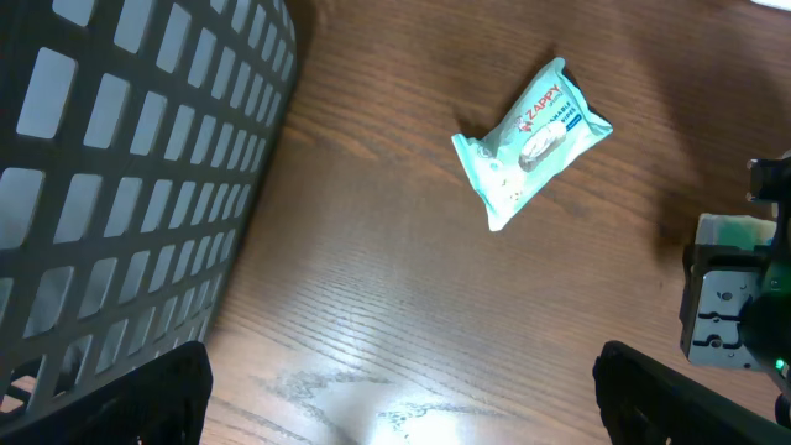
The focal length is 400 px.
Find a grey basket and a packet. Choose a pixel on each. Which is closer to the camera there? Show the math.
Grey basket: at (146, 82), depth ≈ 16.0 cm
Packet: at (550, 129), depth ≈ 29.8 cm
Compare the depths: 16.0 < 29.8
Answer: grey basket
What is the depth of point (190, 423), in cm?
9.1
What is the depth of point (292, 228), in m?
0.354
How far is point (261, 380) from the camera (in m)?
0.361
